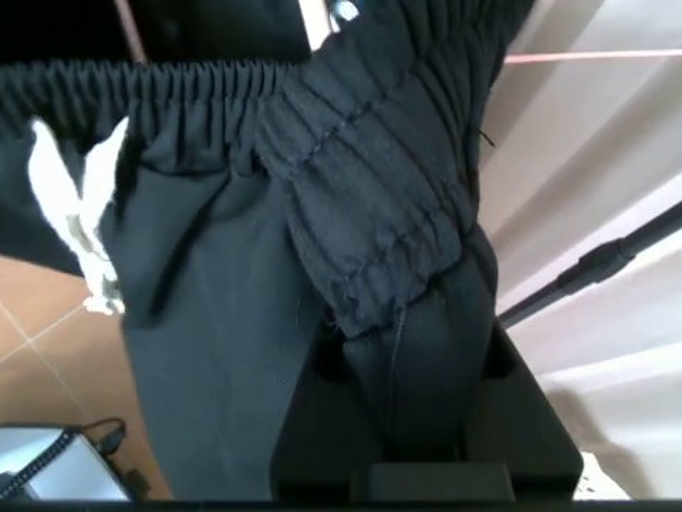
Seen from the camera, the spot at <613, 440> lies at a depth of 107.8 centimetres.
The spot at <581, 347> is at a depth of 93.8 centimetres.
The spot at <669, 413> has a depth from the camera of 86.6 centimetres.
